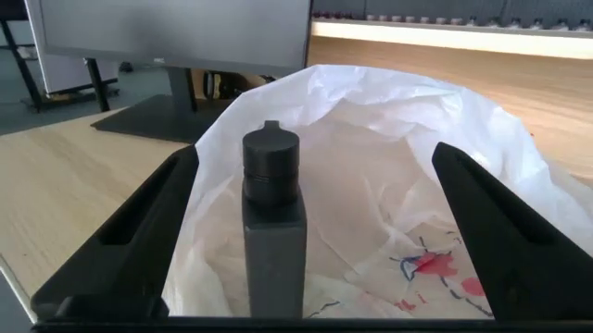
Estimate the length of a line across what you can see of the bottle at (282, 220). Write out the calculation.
Physical size ≈ 3.3 cm
Edges: (243, 220), (306, 220)
Size in the image = 306 - 243 = 63 px
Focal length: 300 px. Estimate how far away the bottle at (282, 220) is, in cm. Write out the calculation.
Depth = focal length · physical size / size in the image = 300 · 3.3 / 63 = 15.7 cm
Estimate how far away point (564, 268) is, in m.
0.067
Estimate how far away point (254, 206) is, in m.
0.166
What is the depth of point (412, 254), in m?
0.276
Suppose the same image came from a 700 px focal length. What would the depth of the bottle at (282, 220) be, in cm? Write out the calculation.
Depth = focal length · physical size / size in the image = 700 · 3.3 / 63 = 36.7 cm
